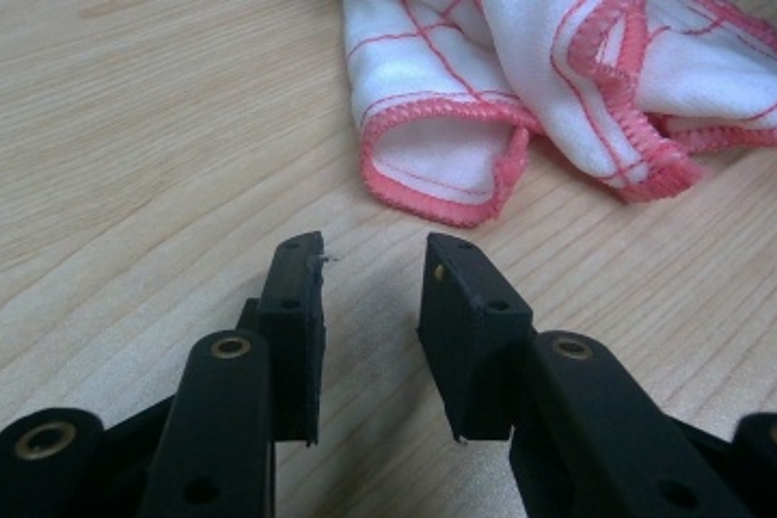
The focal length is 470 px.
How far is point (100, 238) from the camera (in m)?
0.122
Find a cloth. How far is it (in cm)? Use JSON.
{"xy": [646, 80], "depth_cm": 12.9}
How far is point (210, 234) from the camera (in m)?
0.123
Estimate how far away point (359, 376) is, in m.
0.104
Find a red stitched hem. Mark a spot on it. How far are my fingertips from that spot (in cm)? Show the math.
Where the fingertips would meet: pixel (370, 290), depth ≈ 11.4 cm
Red stitched hem: pixel (462, 214), depth ≈ 12.3 cm
Forward = object depth - fingertip depth = 12.3 - 11.4 = 0.9 cm
Right of the fingertips ≈ 2.5 cm
Down from the fingertips ≈ -1.9 cm
Total distance = √(forward² + right² + down²) = √(0.9² + 2.5² + (-1.9)²) = 3.3 cm
